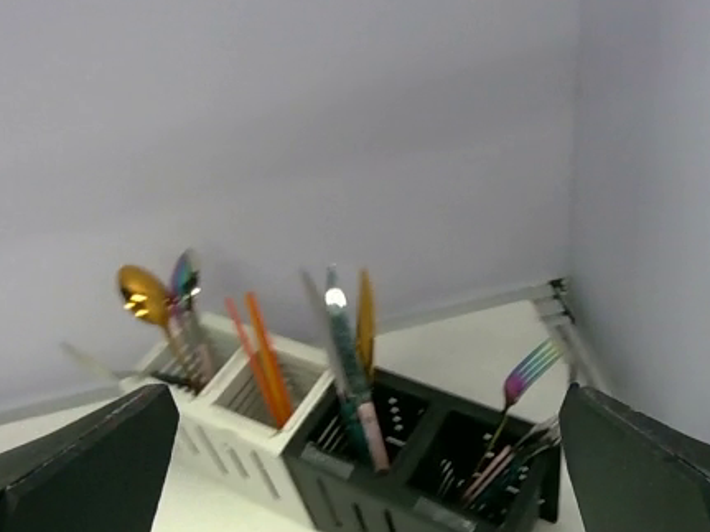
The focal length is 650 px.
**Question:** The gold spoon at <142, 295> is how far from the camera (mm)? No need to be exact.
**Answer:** 614 mm

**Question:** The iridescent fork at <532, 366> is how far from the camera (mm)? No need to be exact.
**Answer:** 457 mm

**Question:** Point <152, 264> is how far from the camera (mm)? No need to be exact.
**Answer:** 695 mm

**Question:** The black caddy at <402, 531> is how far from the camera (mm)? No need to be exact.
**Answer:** 470 mm

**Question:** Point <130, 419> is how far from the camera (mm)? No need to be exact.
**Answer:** 123 mm

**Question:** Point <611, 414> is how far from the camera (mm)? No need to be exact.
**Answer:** 116 mm

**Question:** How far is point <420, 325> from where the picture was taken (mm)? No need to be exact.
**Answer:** 764 mm

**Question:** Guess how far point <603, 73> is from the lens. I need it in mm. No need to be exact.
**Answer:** 574 mm

